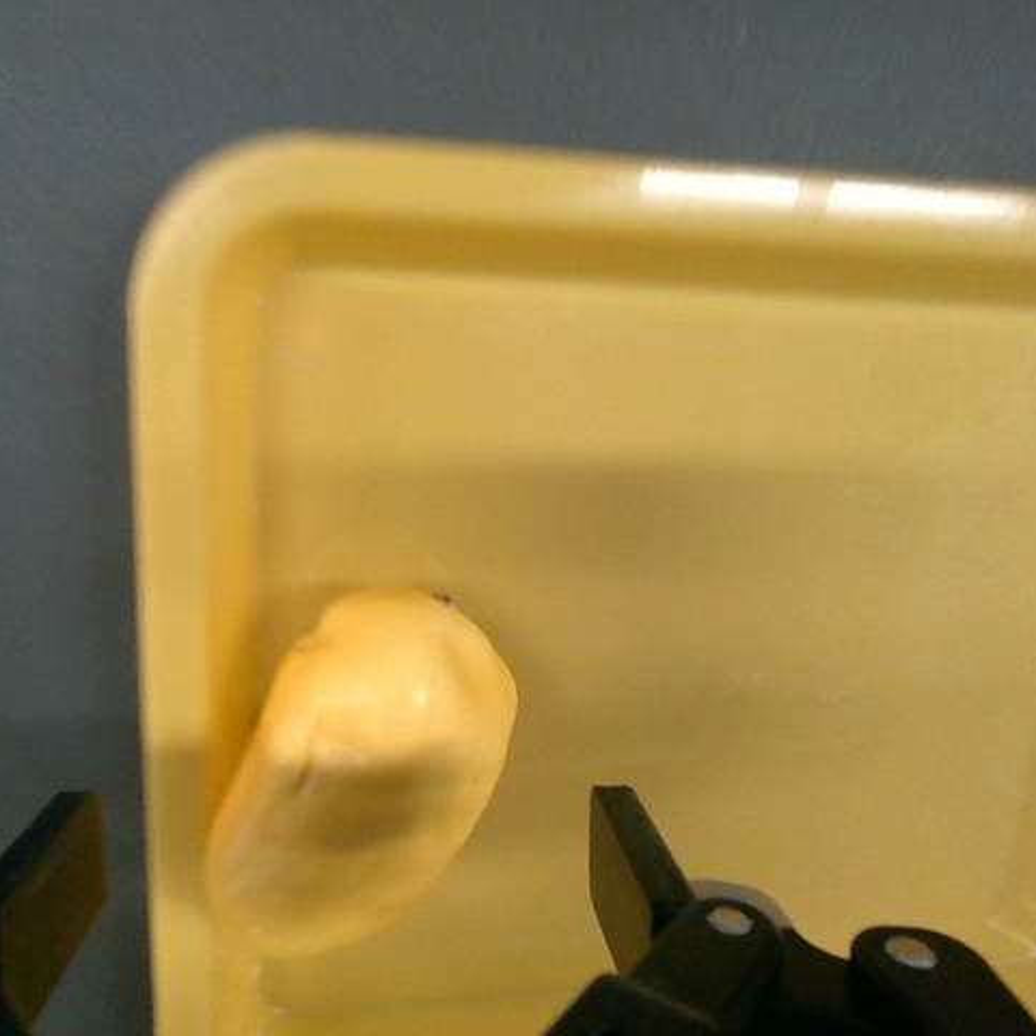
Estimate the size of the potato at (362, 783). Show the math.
Physical size: about 9.3 cm
Edges: (287, 958), (441, 599)
Size in the image = sqrt((441 - 287)^2 + (958 - 599)^2) = 391 px
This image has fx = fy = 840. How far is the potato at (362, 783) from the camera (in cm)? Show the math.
Depth = focal length * physical size / size in the image = 840 * 9.3 / 391 = 20.0 cm
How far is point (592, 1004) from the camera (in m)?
0.085
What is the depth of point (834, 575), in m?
0.234
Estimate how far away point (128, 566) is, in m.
0.209
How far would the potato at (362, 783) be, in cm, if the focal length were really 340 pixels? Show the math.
Depth = focal length * physical size / size in the image = 340 * 9.3 / 391 = 8.1 cm
